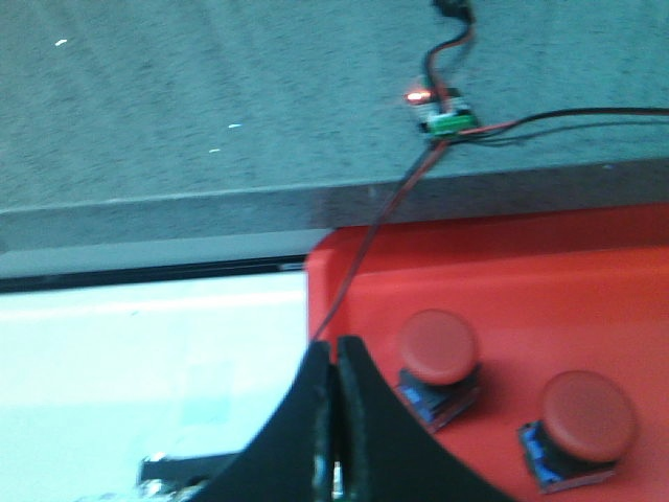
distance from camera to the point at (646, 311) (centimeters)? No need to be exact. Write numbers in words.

Thirty-two centimetres

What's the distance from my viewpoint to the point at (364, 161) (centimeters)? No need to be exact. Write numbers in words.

Thirty centimetres

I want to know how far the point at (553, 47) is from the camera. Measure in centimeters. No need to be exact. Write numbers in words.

Thirty-five centimetres

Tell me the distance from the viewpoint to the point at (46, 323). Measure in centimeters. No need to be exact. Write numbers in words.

Thirty-eight centimetres

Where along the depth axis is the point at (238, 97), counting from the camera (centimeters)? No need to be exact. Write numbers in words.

Thirty-six centimetres

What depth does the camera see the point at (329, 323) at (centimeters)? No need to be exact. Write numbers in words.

Thirty-two centimetres

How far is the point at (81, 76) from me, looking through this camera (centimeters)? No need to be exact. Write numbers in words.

Forty centimetres

